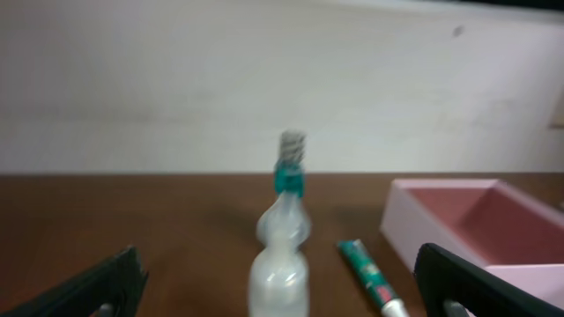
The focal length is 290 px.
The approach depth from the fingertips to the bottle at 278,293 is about 2.6 in.
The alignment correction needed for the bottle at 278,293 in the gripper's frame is 0.1 in to the left and 3.9 in down.
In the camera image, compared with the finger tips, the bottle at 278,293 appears lower.
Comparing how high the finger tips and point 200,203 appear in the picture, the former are lower.
